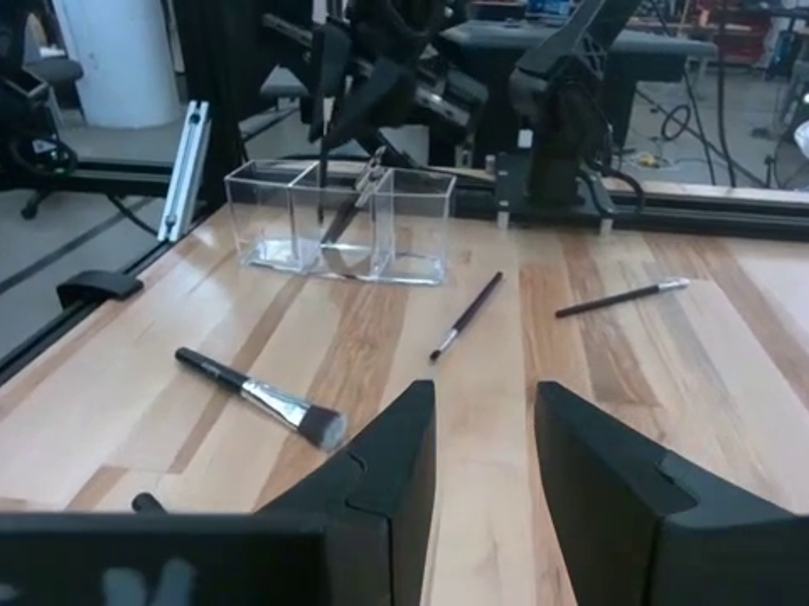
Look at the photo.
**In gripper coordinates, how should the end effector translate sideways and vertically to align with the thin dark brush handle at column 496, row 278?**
right 4.2 centimetres, down 8.6 centimetres

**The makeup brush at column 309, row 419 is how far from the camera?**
approx. 29.9 centimetres

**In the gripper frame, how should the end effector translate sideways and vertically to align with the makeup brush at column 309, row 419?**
left 7.9 centimetres, down 10.8 centimetres

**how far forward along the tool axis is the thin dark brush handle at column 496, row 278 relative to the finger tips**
approx. 34.7 centimetres

